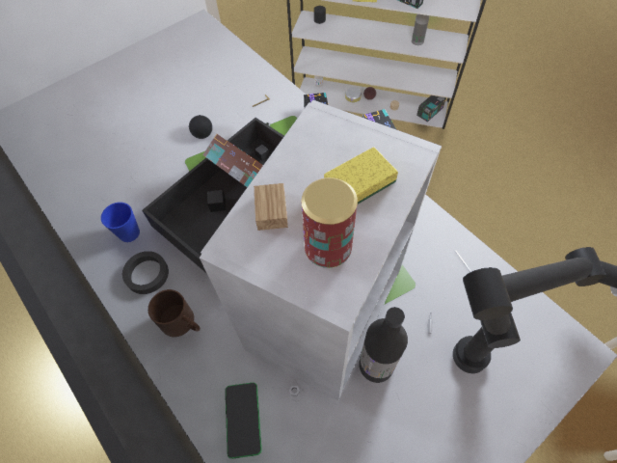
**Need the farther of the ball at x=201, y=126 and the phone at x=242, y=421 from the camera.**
ball

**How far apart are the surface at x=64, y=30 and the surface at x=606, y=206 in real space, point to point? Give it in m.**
2.2

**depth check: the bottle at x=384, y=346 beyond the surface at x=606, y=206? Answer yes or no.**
no

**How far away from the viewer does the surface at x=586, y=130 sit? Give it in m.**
2.3

